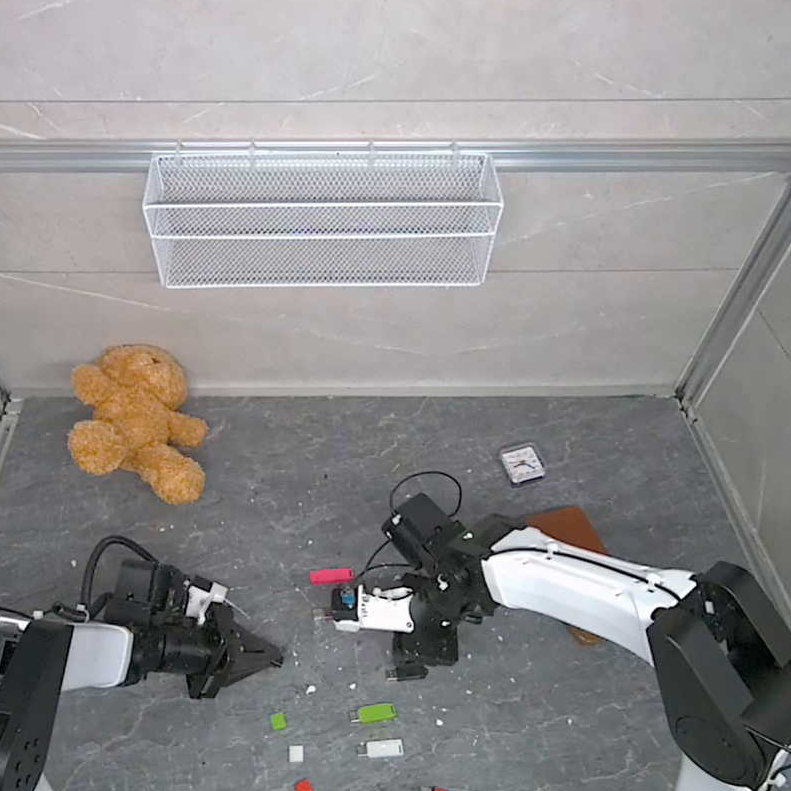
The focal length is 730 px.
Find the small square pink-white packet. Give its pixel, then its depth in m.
(523, 463), 1.112 m
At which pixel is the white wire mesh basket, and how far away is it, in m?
(199, 232), 0.954 m
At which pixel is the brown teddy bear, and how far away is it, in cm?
(136, 392), 111.3 cm
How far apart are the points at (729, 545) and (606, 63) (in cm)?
67.4
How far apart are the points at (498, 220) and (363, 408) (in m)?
0.416
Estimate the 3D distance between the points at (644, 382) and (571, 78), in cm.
58.2
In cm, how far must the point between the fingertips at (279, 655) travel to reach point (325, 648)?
7.1
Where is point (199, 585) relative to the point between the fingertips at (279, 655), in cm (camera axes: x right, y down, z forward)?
-10.2, -8.2, 2.2
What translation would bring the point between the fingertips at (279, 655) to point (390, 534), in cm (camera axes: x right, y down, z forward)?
12.4, -16.1, -11.4
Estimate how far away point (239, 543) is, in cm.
104.7
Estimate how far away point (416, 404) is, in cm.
121.8
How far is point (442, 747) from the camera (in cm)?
86.3
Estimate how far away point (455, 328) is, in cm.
116.6
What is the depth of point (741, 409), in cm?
114.6
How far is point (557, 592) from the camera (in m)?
0.597
